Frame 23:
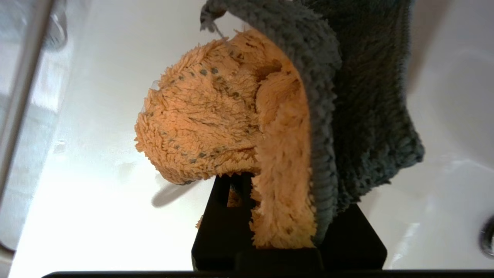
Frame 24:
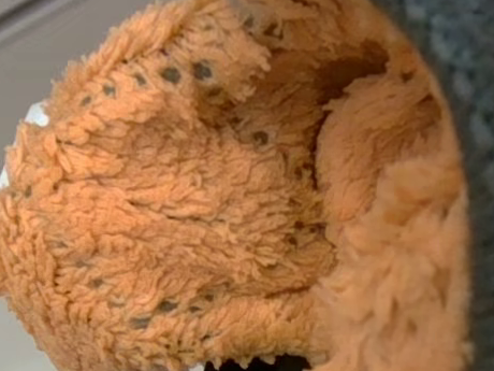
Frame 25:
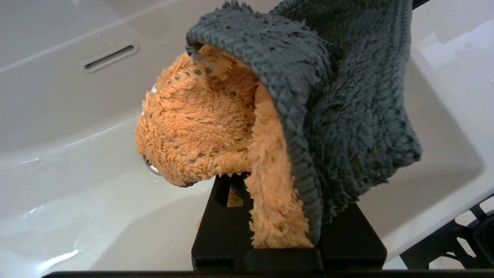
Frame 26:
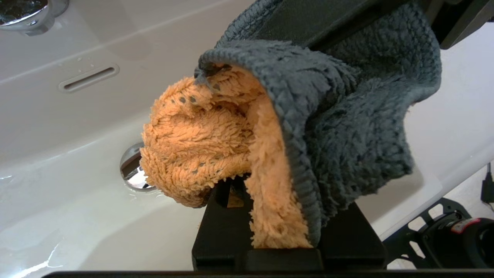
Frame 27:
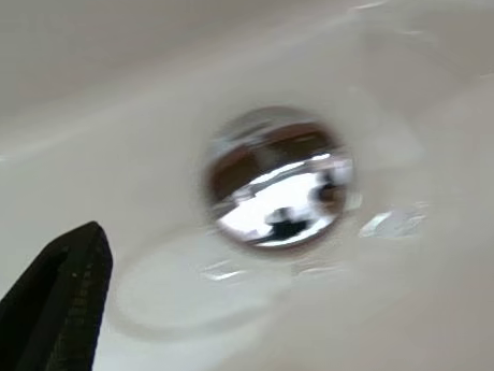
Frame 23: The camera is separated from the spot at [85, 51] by 22 centimetres.
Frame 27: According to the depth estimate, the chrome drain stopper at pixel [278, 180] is 33 centimetres from the camera.
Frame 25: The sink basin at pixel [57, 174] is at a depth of 33 centimetres.
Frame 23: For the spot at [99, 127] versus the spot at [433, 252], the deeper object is the spot at [433, 252].
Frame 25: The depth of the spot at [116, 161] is 34 centimetres.
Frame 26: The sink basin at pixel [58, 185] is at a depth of 34 centimetres.
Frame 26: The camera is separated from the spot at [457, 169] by 36 centimetres.
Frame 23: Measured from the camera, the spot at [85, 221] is 24 centimetres away.
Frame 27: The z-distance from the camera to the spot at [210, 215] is 33 centimetres.
